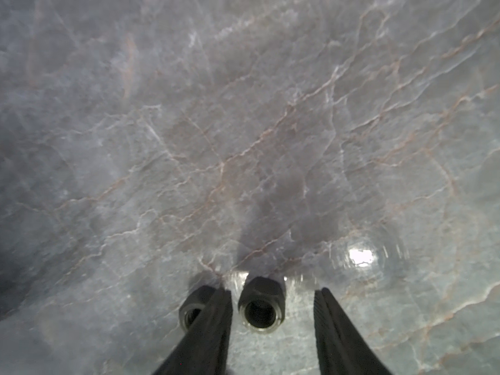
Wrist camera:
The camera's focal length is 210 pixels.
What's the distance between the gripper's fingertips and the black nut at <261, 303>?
about 1.1 centimetres
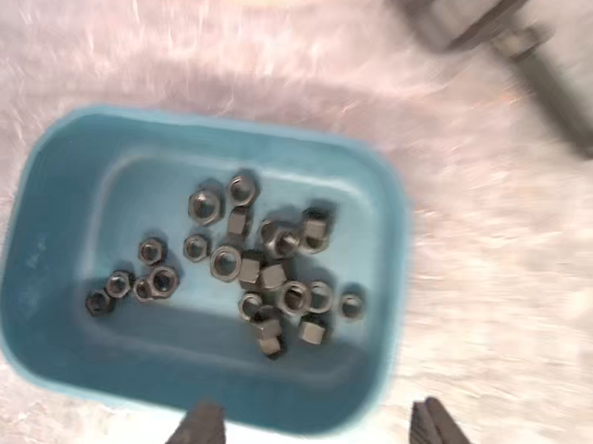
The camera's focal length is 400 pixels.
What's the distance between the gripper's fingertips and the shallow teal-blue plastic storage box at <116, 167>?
about 27.4 centimetres
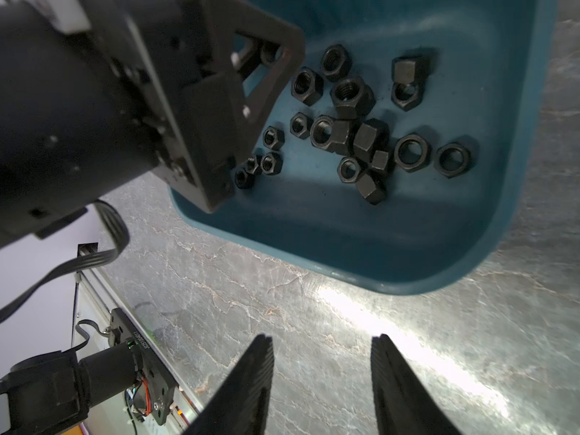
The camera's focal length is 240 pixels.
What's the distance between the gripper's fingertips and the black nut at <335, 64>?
about 18.1 centimetres
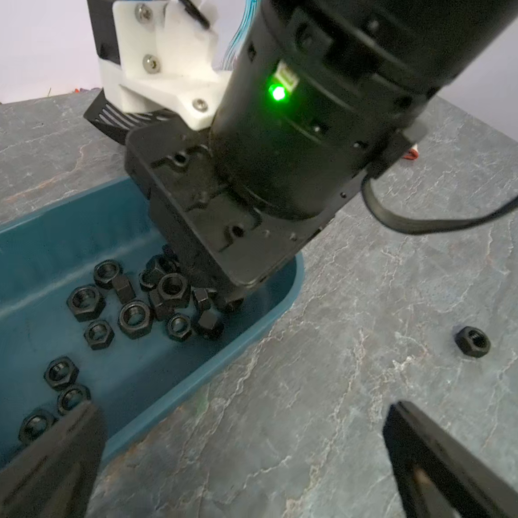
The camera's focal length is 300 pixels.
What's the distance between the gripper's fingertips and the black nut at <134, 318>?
about 16.8 centimetres
